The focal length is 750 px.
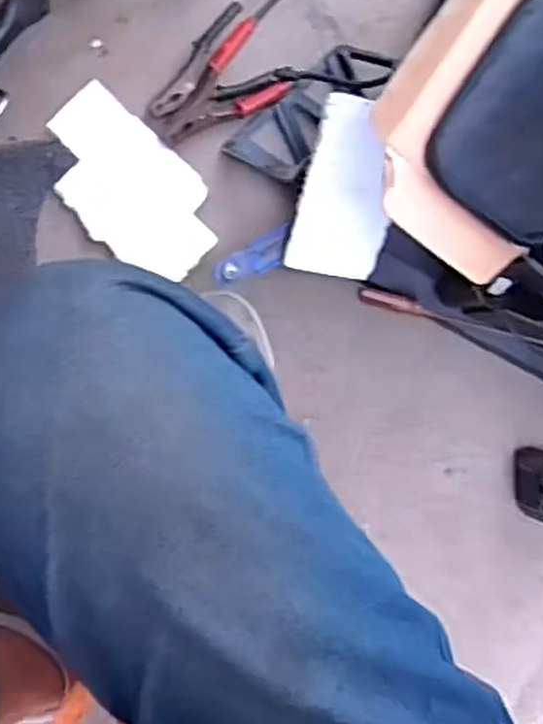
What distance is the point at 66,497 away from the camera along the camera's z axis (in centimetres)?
28.0

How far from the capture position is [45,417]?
276mm

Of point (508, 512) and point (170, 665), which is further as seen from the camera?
point (508, 512)

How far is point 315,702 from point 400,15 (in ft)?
2.35

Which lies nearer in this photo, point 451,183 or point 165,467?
point 165,467

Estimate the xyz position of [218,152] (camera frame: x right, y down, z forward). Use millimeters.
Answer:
(-58, -221, 771)

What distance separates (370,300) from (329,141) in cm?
17.4

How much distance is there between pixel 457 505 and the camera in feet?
2.74

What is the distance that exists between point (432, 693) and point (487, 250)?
37.5 cm

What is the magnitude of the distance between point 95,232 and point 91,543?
504 mm

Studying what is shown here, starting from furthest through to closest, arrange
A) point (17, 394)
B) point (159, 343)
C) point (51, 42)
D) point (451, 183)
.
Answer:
point (51, 42) > point (451, 183) > point (159, 343) > point (17, 394)

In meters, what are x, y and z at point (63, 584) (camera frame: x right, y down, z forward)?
(-0.083, 0.088, 0.295)

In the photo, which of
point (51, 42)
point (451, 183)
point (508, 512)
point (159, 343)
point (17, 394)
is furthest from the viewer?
point (508, 512)

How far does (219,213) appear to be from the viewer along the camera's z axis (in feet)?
2.55

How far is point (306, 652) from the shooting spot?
320 mm

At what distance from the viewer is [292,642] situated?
317 mm

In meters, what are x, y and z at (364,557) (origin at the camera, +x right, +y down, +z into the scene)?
(0.041, 0.090, 0.370)

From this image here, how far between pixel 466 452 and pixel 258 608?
0.56 meters

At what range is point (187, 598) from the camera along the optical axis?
0.30 m

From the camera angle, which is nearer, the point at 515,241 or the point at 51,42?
the point at 515,241

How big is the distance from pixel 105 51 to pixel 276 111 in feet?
0.62

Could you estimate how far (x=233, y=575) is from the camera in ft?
1.00

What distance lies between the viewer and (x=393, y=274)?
0.78m
